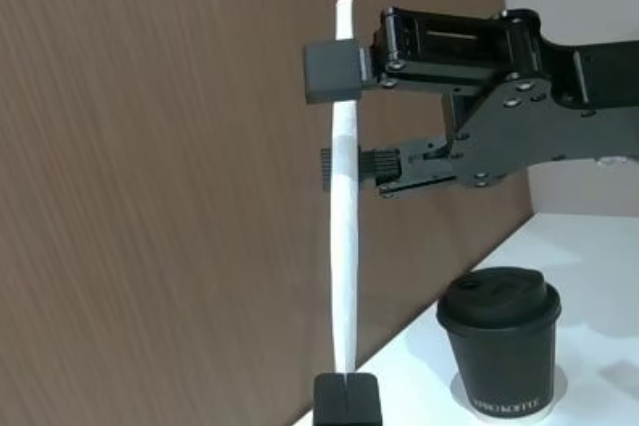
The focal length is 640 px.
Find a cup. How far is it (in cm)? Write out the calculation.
Position in the image: (505, 350)
Edges: (499, 267), (499, 417)
Span in the image = 417 - 267 = 150 px
Physical span: about 11.4 cm
Distance = focal length * physical span / span in the image = 640 * 11.4 / 150 = 48.6 cm
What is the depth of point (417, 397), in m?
0.553
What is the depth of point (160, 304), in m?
0.452
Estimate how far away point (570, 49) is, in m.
0.217
